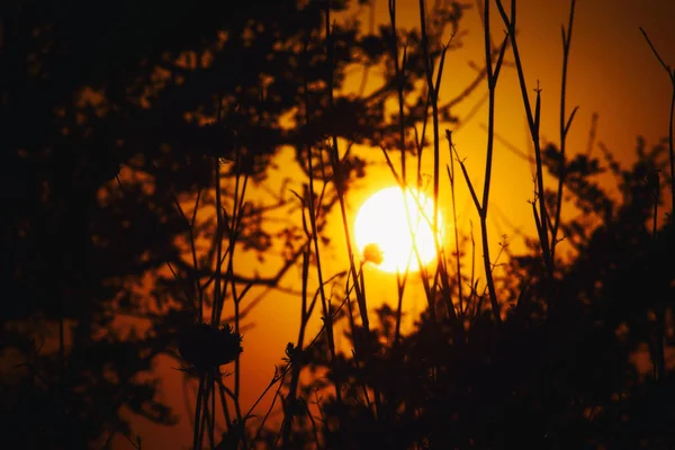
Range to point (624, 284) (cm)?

50.8 centimeters

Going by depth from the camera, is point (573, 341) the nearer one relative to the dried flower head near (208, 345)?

Yes

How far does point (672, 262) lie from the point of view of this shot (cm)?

50.5 centimeters

